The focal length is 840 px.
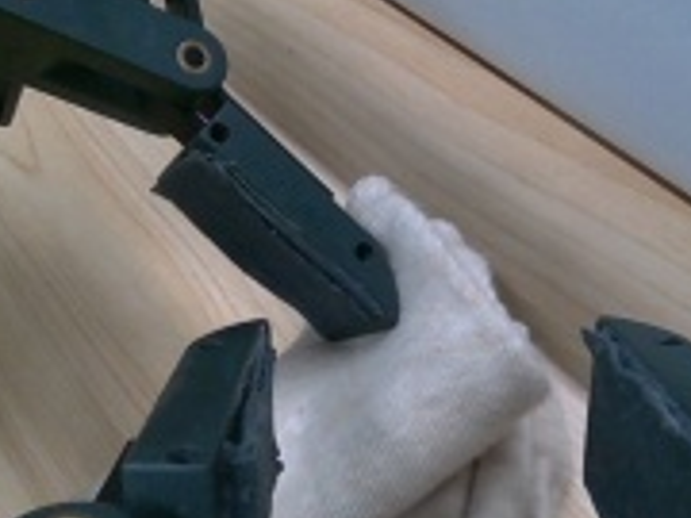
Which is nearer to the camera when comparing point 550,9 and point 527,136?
point 550,9

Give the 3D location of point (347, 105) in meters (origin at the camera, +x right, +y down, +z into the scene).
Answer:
(0.001, -0.036, 0.202)

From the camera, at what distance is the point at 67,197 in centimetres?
20.5

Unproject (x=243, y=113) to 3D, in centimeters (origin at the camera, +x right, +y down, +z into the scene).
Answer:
(-1.4, -2.0, 12.0)

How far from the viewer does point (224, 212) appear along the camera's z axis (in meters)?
0.122

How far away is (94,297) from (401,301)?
0.294ft

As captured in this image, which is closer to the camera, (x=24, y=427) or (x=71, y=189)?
(x=24, y=427)

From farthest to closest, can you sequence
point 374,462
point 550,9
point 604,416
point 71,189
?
point 71,189
point 550,9
point 374,462
point 604,416

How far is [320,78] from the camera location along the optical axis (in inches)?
8.21

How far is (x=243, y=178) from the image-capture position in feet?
0.388

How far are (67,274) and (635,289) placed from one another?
0.408 ft

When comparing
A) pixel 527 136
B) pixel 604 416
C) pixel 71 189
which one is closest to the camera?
pixel 604 416

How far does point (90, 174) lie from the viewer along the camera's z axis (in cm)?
20.8

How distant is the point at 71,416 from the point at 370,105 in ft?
0.320

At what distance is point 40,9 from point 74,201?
10.1 centimetres

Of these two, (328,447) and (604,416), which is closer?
(604,416)

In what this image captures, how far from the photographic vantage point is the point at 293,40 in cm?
21.8

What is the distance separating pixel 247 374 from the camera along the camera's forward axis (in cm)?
8.5

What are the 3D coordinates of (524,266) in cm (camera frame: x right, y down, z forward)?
(3.6, 0.2, 16.9)

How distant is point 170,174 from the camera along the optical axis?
121mm

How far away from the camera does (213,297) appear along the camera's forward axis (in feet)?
0.592
